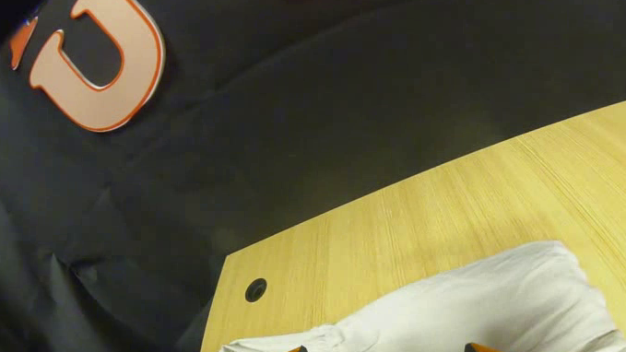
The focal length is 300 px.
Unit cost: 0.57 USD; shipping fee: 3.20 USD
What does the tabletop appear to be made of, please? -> Light wood or wood-effect laminate
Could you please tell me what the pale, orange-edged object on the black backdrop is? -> It looks like a decorative letter or sign piece with a curved, U-like shape.
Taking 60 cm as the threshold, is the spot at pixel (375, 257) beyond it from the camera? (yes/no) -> No
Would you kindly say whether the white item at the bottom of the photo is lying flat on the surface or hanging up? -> Lying on the surface
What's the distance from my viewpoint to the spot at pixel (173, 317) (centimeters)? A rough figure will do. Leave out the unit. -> 70
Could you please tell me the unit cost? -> 0.57 USD
